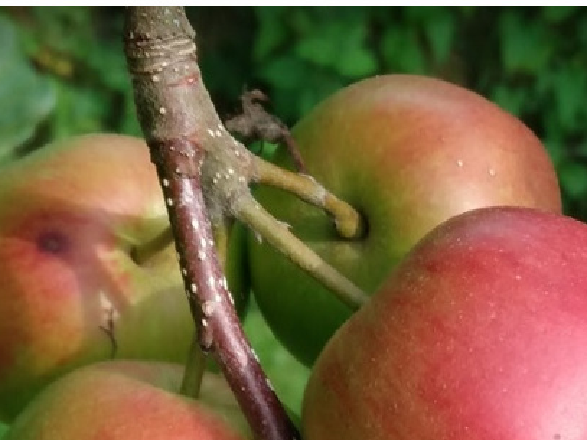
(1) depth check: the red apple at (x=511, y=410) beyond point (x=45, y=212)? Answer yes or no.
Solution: No
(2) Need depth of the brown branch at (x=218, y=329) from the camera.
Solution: About 33.2 cm.
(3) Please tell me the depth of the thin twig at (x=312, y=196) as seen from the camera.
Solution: The camera is 35.7 cm from the thin twig at (x=312, y=196).
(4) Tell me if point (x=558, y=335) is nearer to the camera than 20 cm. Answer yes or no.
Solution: No
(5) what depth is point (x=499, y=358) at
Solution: 30.8 cm, roughly.
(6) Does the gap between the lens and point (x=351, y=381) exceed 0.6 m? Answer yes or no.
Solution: No
